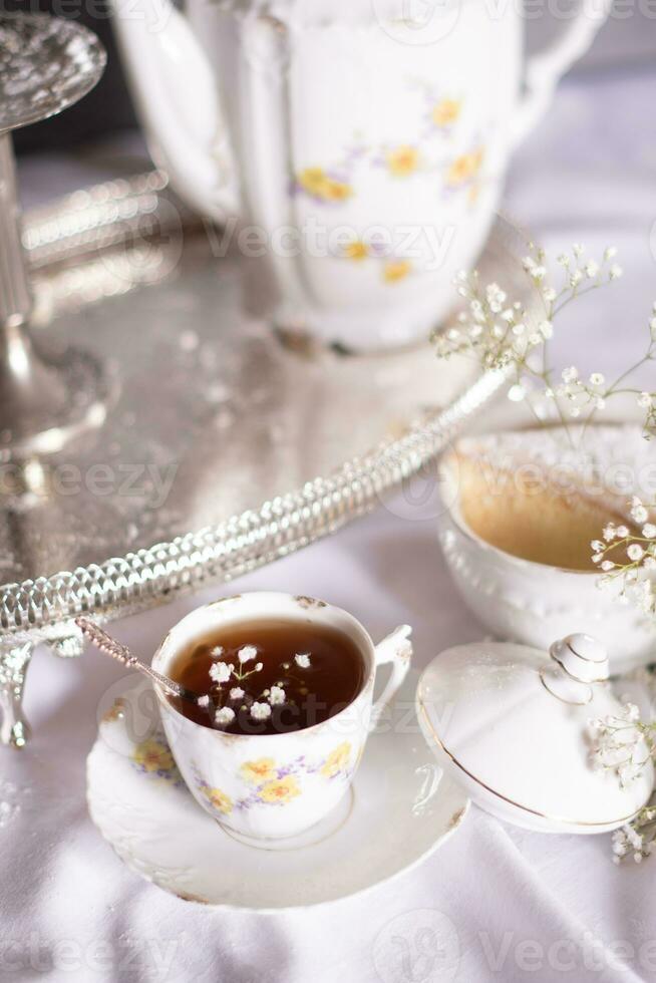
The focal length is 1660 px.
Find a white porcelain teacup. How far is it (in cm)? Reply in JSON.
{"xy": [277, 760], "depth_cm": 57.2}
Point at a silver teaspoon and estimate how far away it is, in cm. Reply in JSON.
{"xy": [135, 662], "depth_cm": 59.2}
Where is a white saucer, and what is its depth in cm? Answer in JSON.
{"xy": [250, 874], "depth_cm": 59.0}
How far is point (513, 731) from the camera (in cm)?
58.7
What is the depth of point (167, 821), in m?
0.606
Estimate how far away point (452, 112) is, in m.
0.742
